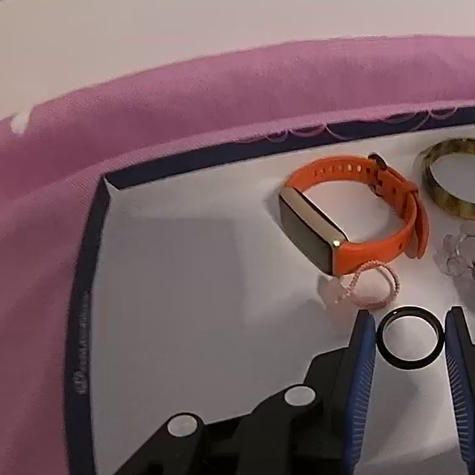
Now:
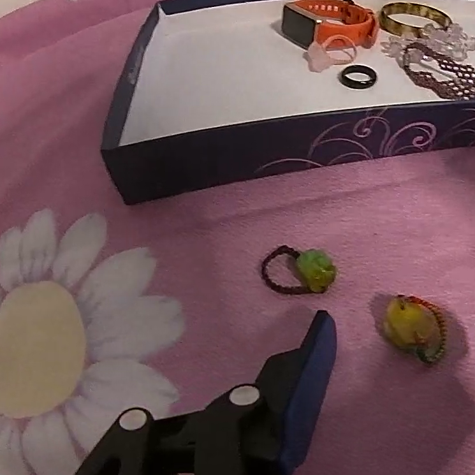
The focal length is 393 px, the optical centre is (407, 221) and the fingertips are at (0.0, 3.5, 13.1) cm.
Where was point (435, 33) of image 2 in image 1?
out of view
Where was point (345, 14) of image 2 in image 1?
[373, 179]
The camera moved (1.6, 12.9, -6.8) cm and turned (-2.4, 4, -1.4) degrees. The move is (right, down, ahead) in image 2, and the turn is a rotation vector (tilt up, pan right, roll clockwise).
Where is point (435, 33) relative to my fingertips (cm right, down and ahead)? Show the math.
Same point in image 1: out of view, so can't triangulate
Depth ≈ 25.4 cm
Right of the camera ≈ 2.0 cm
Down from the camera ≈ -13.3 cm
Offset = (right, down, depth) − fingertips = (2.0, -13.3, 25.4) − (0.0, 3.5, 13.1) = (2.0, -16.8, 12.3) cm
Would closing now pinch that exact spot? no
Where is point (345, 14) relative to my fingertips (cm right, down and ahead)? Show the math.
Same point in image 1: (373, 179)
Lens distortion: too large to triangulate
Depth ≈ 27.0 cm
Right of the camera ≈ -4.8 cm
Down from the camera ≈ -16.0 cm
Offset = (right, down, depth) − fingertips = (-4.8, -16.0, 27.0) − (0.0, 3.5, 13.1) = (-4.8, -19.5, 13.9) cm
Would closing now pinch that exact spot? no
